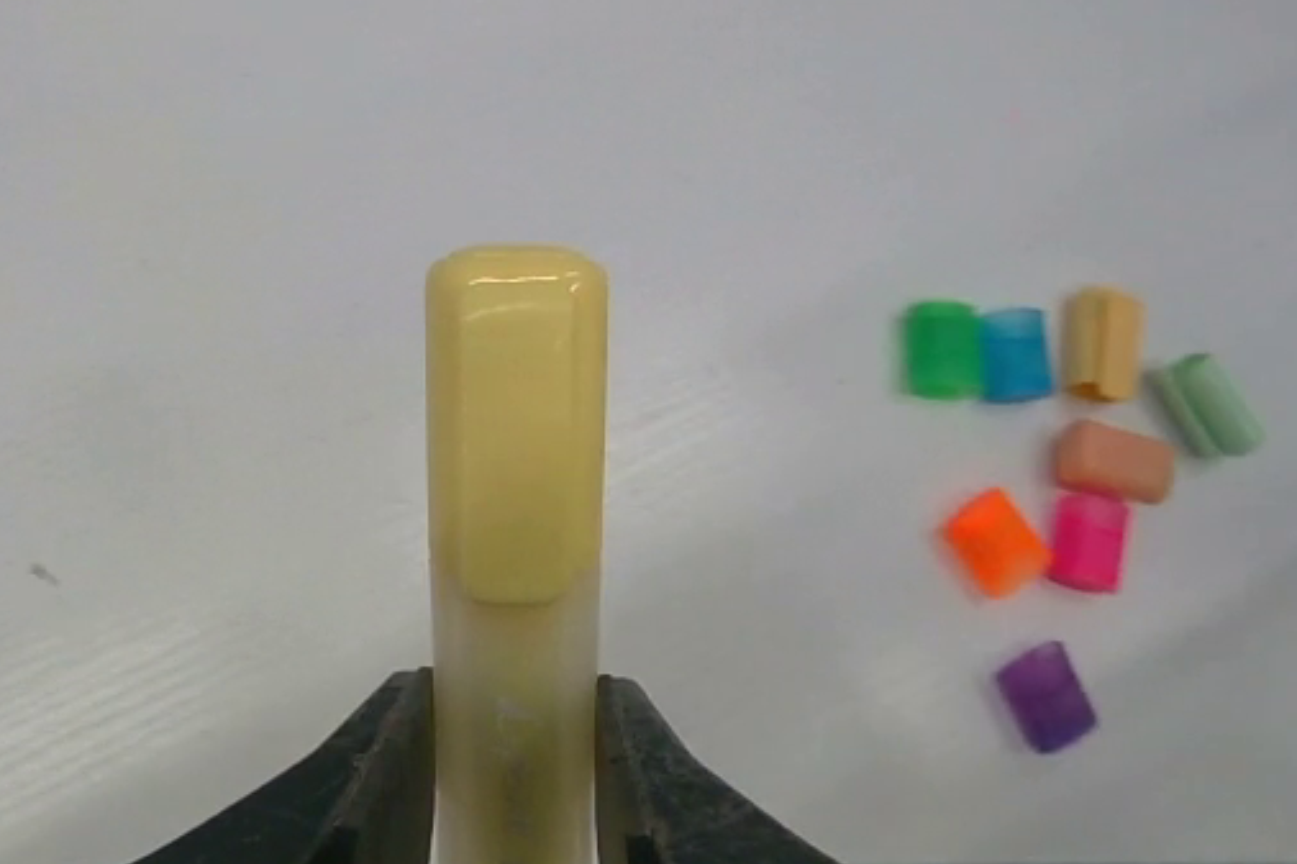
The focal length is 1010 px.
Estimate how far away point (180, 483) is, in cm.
27.6
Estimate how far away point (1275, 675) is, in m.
0.38
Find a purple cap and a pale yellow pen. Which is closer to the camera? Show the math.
Purple cap: at (1041, 685), depth ≈ 33.3 cm
Pale yellow pen: at (516, 311), depth ≈ 12.6 cm
Depths: 12.6 < 33.3
Closer to the camera: pale yellow pen
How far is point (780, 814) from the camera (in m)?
0.31
